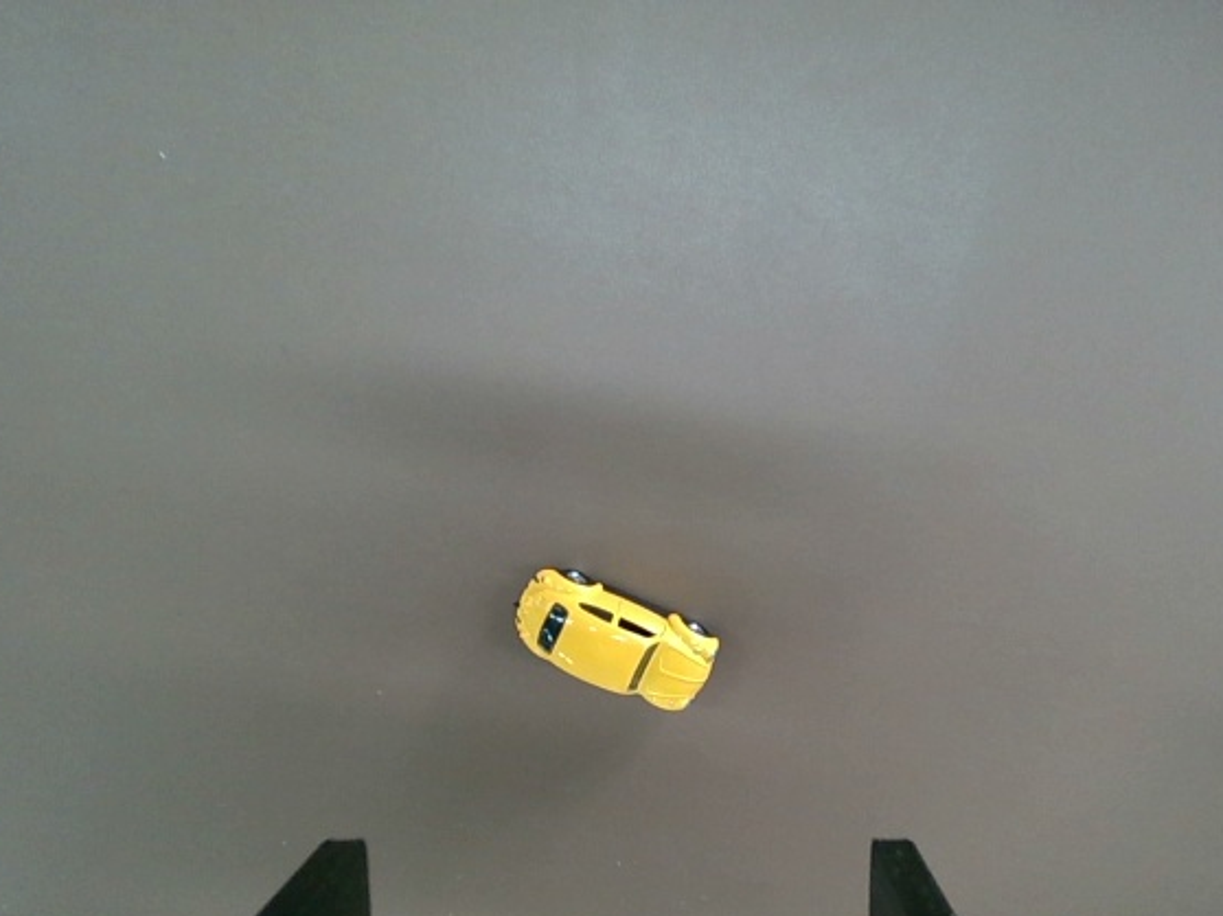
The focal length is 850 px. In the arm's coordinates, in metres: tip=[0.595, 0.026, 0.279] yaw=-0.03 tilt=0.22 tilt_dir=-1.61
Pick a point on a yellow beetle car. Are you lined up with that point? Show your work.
Yellow beetle car: at (597, 634)
Spot straight below the gripper: (656, 487)
Offset right in the image ≈ -0.030 m
Offset up in the image ≈ -0.065 m
Image right, in the arm's axes = (cos(yaw), sin(yaw)) = (cos(-0.03), sin(-0.03)) = (1.000, -0.030)
Image up, in the arm's axes = (-sin(yaw), cos(yaw)) = (0.030, 1.000)
Move = offset right · image right + offset up · image up = -0.030 · (1.000, -0.030) + (-0.065) · (0.030, 1.000) = (-0.032, -0.064) m
Goal = tip + move = (0.595, 0.026) + (-0.032, -0.064) = (0.563, -0.038) m
Length of the move = √((-0.032)² + (-0.064)²) = 0.072 m
Lined up (within 0.02 m)? 0.072 ≥ 0.02, so no
